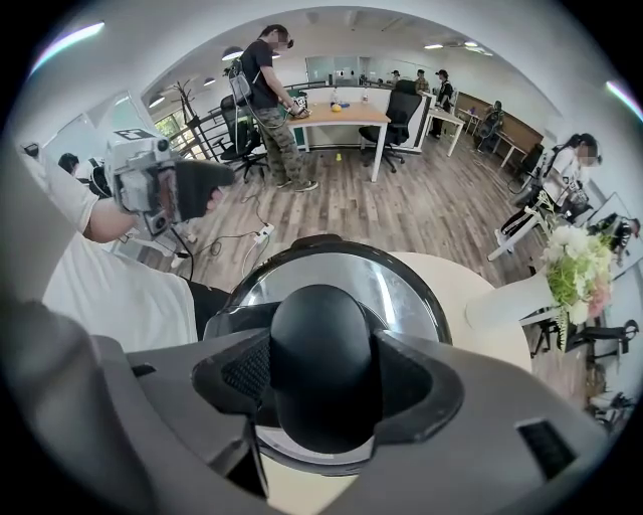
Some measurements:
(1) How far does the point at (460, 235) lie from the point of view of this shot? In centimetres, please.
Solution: 128cm.
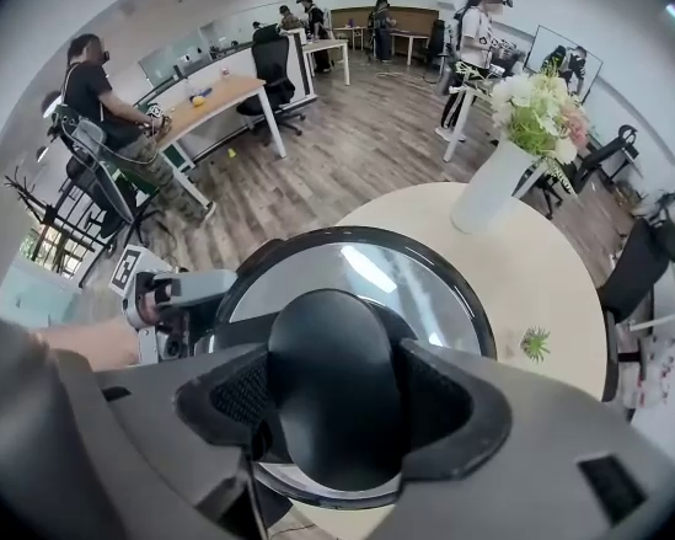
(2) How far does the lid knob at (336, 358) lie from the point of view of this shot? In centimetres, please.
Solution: 9cm.
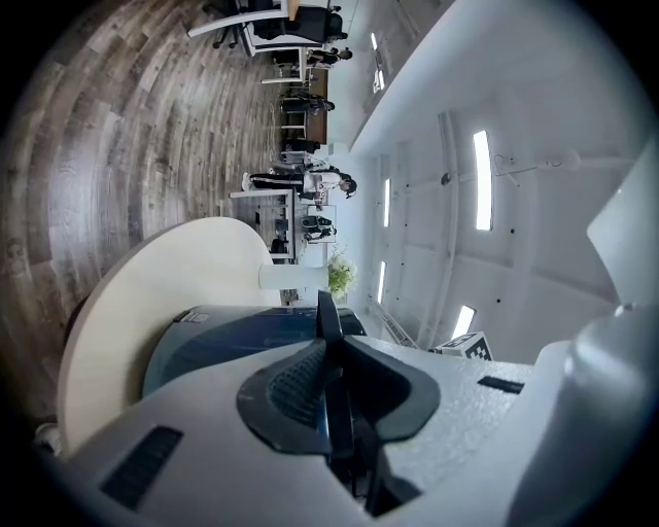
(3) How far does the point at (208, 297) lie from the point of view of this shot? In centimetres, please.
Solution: 25cm.
